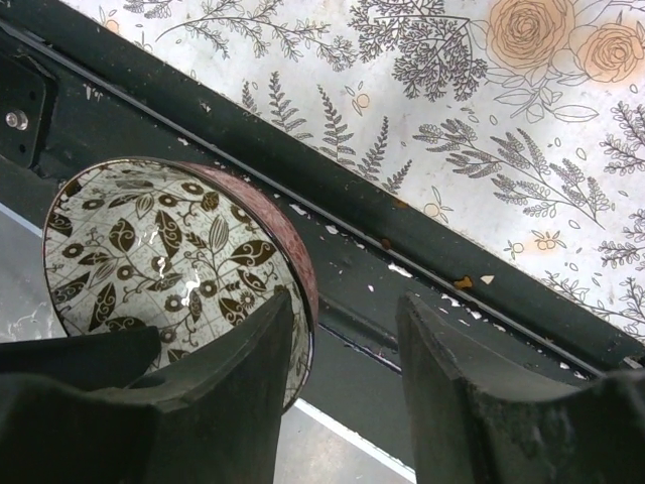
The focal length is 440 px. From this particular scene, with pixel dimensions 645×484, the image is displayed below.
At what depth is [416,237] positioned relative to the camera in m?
0.257

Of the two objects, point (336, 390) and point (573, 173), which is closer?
point (573, 173)

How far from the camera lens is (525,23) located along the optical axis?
0.211 m

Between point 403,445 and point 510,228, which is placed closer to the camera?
point 510,228

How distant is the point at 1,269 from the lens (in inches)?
14.79

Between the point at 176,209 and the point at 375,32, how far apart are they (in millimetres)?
142

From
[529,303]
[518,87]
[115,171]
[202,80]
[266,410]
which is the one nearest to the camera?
[266,410]

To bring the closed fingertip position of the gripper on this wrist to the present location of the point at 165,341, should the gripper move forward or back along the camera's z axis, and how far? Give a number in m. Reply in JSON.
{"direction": "forward", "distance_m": 0.061}

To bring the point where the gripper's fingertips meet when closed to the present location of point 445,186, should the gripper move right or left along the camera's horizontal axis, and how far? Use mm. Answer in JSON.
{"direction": "right", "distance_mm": 62}

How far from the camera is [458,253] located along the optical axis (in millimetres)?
252

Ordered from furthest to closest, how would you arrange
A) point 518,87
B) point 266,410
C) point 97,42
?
point 97,42 → point 518,87 → point 266,410

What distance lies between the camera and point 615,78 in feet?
0.668

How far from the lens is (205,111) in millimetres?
286

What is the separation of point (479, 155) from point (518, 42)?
0.191 ft

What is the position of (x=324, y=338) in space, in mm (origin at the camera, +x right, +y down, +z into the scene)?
(1, 63, 285)

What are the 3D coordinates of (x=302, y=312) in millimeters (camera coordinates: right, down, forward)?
(-7, 26, 160)

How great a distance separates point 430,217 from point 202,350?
18.0cm

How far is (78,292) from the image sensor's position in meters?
0.191

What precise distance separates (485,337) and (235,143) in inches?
7.77

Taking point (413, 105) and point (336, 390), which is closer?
point (413, 105)

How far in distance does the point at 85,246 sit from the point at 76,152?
169 millimetres

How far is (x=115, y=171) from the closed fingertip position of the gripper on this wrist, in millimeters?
92

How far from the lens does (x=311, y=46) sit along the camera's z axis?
249 millimetres

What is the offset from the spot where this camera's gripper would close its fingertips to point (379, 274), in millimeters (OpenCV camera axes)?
(28, 0, 117)

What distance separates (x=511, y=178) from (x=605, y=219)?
0.171 ft

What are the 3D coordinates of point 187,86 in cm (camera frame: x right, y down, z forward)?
(-8.6, -10.0, 28.5)

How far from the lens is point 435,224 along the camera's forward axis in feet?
0.828
